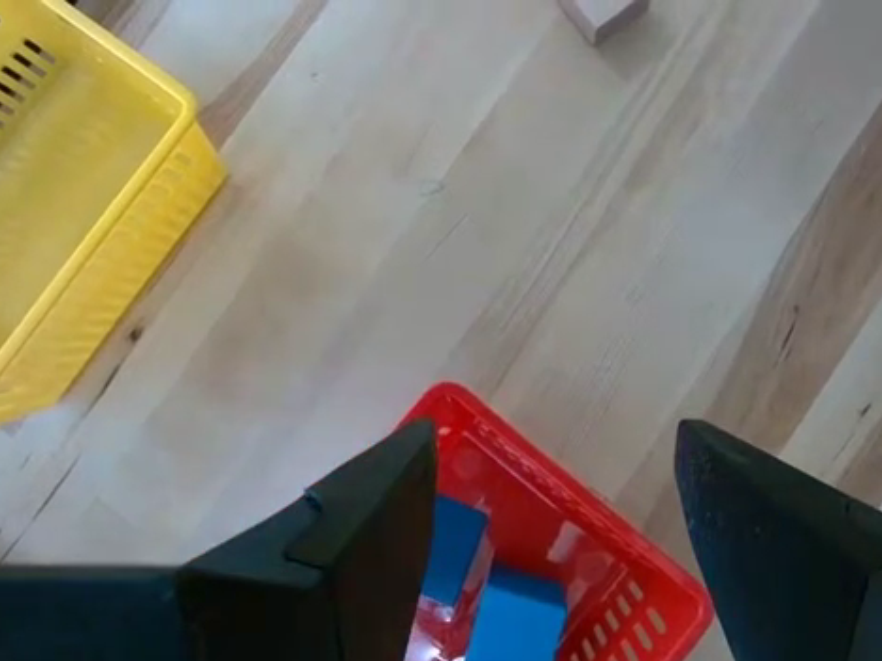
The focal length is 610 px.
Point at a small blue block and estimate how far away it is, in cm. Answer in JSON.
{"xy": [521, 611], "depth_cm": 21.5}
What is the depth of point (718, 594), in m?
0.091
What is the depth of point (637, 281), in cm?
25.7
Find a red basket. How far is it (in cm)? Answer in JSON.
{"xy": [639, 618], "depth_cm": 21.4}
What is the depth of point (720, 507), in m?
0.090
